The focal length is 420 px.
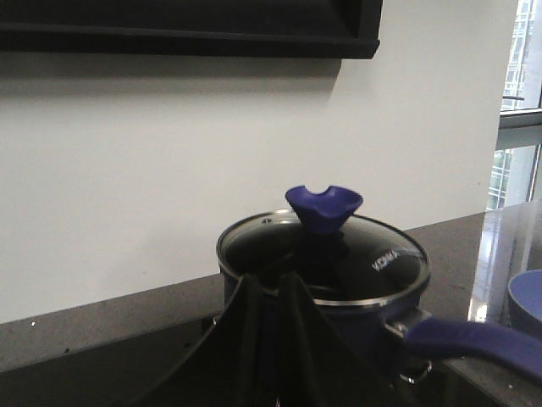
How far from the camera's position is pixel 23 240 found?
0.468m

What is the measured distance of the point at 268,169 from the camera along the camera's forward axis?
1.919ft

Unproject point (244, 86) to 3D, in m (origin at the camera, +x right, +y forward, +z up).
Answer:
(-0.035, 0.536, 0.128)

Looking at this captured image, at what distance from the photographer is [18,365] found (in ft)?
1.410

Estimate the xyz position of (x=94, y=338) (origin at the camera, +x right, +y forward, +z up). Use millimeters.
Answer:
(-197, 469, -169)

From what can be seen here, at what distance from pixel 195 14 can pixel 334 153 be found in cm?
28.8

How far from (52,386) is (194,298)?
183 mm

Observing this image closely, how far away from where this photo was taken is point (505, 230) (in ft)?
2.430

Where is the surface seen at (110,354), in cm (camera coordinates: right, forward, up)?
(-17.1, 44.7, -17.7)

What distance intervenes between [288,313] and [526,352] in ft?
0.671

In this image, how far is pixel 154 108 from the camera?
493 mm

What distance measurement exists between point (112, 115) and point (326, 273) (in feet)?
1.026

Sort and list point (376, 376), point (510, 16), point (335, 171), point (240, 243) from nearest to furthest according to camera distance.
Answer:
point (376, 376), point (240, 243), point (335, 171), point (510, 16)

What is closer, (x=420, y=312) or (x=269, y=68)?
(x=420, y=312)

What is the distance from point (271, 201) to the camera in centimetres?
60.1

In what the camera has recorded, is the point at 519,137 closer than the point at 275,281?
No

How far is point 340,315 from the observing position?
26.7 cm

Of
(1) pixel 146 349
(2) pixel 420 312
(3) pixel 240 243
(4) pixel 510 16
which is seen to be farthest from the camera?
(4) pixel 510 16

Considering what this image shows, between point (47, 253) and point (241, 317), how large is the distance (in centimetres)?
47.7

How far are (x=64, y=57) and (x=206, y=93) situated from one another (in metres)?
0.157

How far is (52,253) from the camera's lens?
1.598 feet

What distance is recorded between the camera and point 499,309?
51.8 centimetres

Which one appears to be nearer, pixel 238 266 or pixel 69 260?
pixel 238 266
